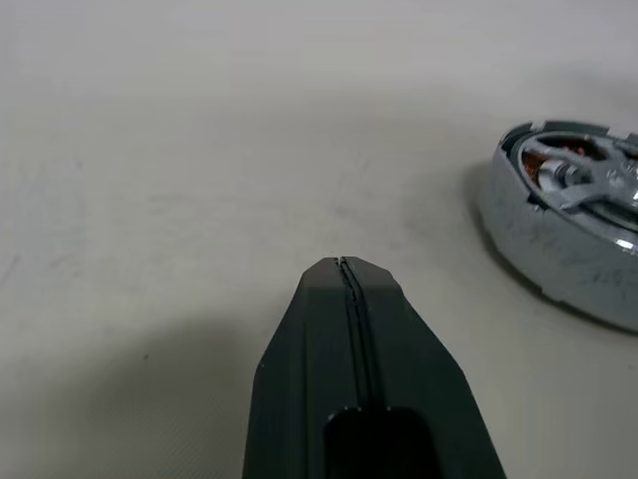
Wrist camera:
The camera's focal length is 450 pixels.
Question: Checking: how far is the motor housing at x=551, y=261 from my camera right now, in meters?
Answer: I'd say 0.139 meters.

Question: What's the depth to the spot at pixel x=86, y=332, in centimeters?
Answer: Maybe 10.9 centimeters.

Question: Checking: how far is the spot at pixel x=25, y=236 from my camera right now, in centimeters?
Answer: Roughly 12.9 centimeters.

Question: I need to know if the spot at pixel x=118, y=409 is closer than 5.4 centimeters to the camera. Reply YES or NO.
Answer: NO

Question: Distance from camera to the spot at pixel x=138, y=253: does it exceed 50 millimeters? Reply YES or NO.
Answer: YES

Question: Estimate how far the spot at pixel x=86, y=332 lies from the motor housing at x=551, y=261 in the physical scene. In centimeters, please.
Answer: Straight line: 13.4 centimeters.

